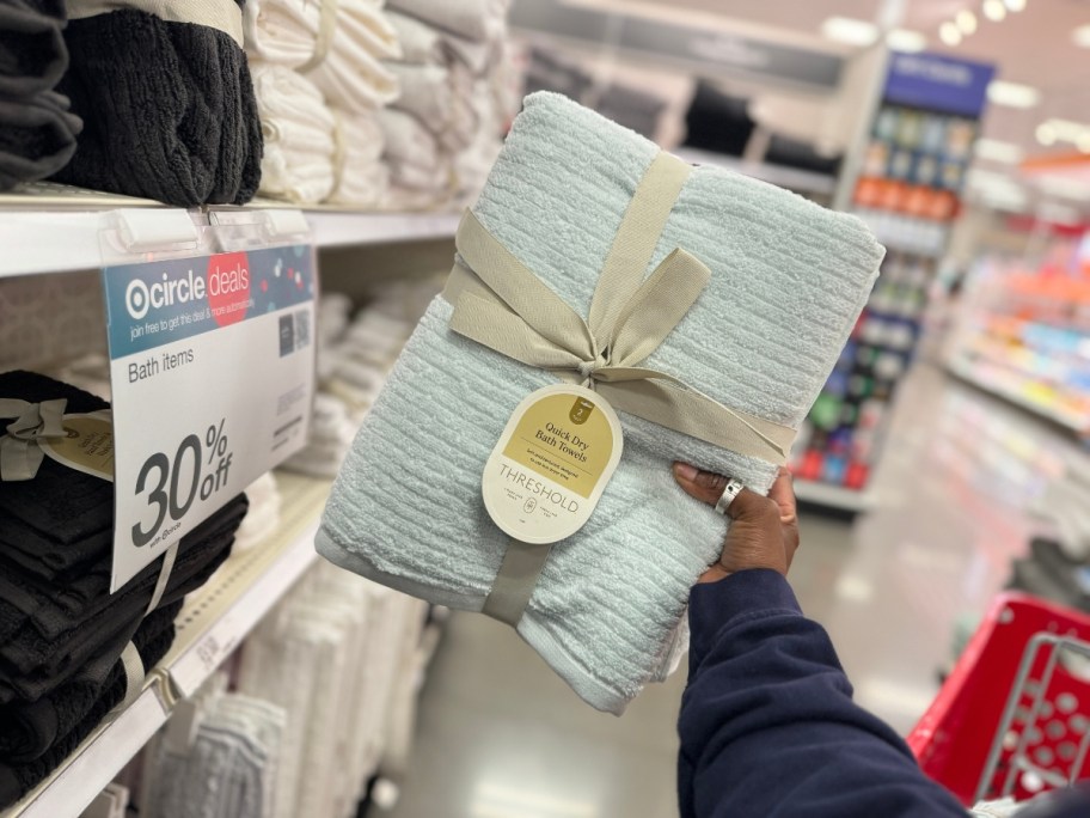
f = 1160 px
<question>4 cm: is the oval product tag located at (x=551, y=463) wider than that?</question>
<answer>Yes.</answer>
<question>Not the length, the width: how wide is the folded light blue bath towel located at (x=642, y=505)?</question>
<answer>27 cm.</answer>
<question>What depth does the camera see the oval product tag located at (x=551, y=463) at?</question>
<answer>80 cm.</answer>
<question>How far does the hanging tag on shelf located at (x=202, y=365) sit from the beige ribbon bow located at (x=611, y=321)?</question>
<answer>28 cm.</answer>
